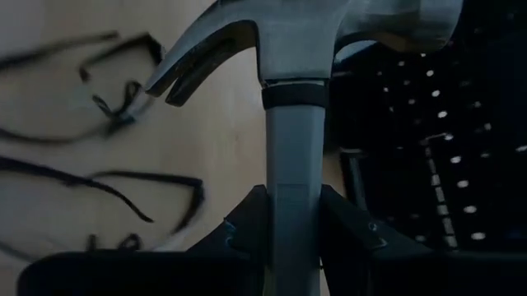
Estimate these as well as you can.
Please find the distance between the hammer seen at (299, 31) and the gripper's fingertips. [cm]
The fingertips are 6.1cm from the hammer seen at (299, 31).
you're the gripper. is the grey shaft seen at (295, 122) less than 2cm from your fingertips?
No
